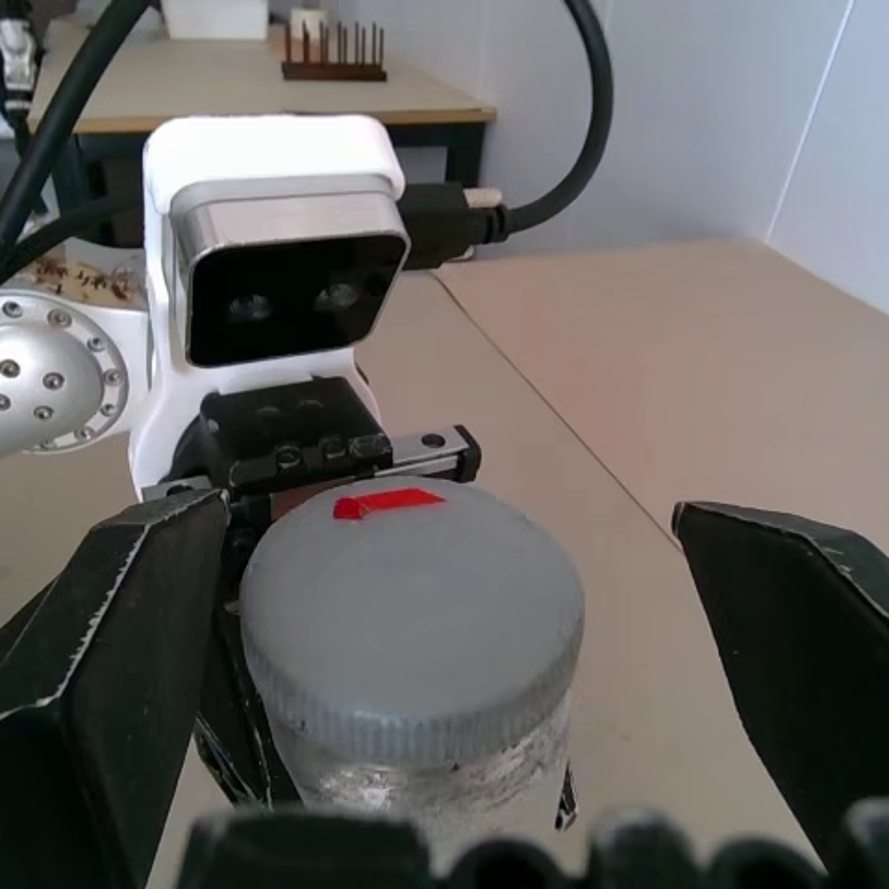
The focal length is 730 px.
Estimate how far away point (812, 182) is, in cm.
73.2
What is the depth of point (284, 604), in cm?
9.6
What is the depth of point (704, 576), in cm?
9.8
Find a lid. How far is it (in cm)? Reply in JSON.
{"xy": [413, 630], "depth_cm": 9.1}
